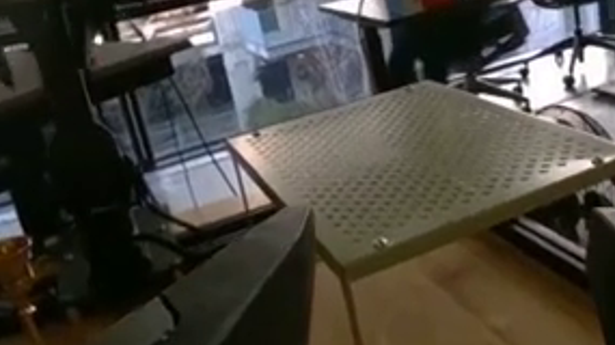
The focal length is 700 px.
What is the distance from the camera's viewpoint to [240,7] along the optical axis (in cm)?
370.9

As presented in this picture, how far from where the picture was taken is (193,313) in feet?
0.239

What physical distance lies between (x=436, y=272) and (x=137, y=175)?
336 millimetres

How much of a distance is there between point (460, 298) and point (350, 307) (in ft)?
0.739

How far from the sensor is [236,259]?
0.087m

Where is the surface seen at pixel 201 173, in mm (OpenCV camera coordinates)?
(-497, -2, 3507)

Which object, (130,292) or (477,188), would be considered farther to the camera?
(130,292)

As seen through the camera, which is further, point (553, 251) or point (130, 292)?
point (130, 292)

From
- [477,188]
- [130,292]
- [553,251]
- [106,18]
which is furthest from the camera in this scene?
[130,292]

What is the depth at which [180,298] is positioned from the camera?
0.077 m

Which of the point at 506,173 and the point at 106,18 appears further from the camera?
the point at 106,18

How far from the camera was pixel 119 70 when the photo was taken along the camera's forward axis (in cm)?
135.8

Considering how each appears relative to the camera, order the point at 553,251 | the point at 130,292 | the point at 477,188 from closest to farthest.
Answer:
the point at 477,188 → the point at 553,251 → the point at 130,292

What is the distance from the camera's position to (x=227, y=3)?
3.686m

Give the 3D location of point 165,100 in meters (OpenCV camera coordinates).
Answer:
(-0.703, -0.371, 3.633)

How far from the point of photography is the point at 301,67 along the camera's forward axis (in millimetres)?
3855

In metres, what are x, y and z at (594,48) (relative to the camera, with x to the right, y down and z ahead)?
(1.627, -0.699, 3.759)

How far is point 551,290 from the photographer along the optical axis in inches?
24.02

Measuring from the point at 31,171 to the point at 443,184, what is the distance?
3.051ft

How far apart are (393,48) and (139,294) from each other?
2285mm

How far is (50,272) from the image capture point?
0.835 metres

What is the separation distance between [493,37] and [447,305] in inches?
109.57

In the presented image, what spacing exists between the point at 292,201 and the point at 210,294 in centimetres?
45.0
